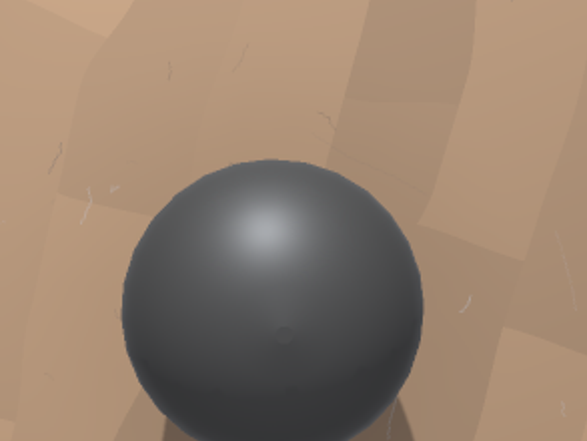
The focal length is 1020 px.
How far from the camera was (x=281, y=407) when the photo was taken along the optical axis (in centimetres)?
19.9

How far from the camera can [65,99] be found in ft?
0.835

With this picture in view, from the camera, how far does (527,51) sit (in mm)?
263

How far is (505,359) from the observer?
0.267 meters

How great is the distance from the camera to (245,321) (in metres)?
0.195

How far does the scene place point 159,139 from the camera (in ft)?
0.843

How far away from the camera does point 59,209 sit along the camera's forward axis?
0.256 meters

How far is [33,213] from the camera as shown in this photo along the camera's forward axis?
256 mm
